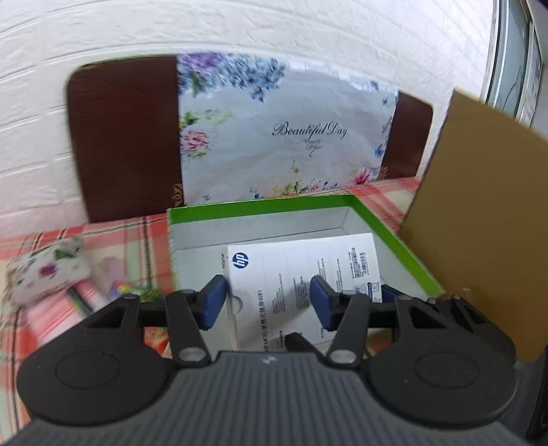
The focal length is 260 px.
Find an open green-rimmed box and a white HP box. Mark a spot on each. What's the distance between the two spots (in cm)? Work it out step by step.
Open green-rimmed box: pixel (260, 204), depth ≈ 33.6 cm
White HP box: pixel (301, 278), depth ≈ 15.6 cm
Gap across the image ≈ 6.5 cm
Depth gap = 33.6 − 15.6 = 18.0 cm
Distance = √(gap across the image² + depth gap²) = √(6.5² + 18.0²) = 19.1 cm
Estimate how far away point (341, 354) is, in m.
0.060
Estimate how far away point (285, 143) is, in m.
0.437
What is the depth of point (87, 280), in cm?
22.6
